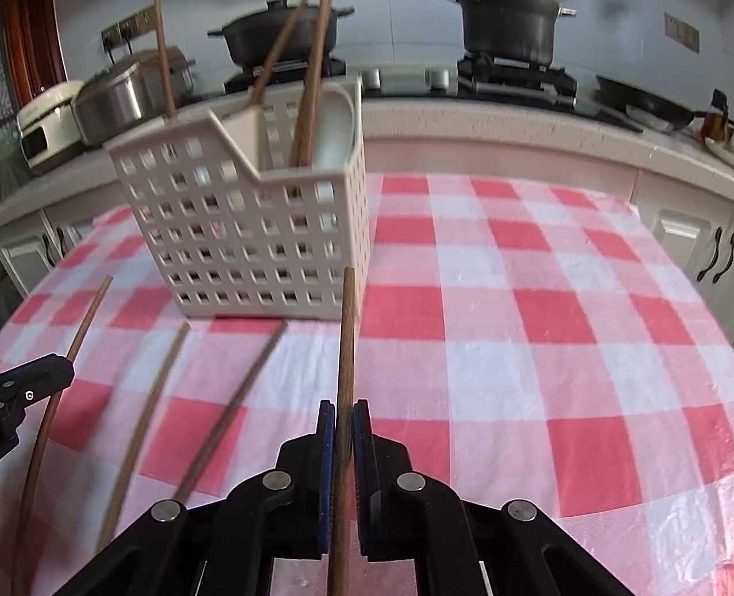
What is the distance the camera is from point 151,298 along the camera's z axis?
28.2 centimetres

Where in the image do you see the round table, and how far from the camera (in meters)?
(571,321), 0.229 meters

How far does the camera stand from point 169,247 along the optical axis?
209mm

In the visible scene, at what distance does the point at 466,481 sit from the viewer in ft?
0.493

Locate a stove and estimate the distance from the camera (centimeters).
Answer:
[518, 77], 51.6 centimeters

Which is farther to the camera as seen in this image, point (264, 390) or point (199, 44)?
point (199, 44)

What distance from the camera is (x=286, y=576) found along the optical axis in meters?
0.116

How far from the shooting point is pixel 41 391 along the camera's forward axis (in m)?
0.122

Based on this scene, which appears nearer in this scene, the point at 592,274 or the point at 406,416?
the point at 406,416

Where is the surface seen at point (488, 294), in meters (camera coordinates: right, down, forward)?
(0.091, -0.003, 0.256)

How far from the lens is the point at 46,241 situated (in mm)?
564

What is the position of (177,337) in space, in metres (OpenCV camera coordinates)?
(-0.141, 0.028, 0.237)

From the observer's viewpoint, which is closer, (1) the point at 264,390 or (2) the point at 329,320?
(1) the point at 264,390

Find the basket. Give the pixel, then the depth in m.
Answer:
[248, 233], 0.199 m

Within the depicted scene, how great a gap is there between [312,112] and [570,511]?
0.869 feet

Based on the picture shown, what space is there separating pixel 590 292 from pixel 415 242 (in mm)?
162

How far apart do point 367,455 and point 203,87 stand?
1.175m

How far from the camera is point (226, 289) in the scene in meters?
0.229

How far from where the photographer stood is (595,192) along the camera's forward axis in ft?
1.384

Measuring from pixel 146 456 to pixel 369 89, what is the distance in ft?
1.765
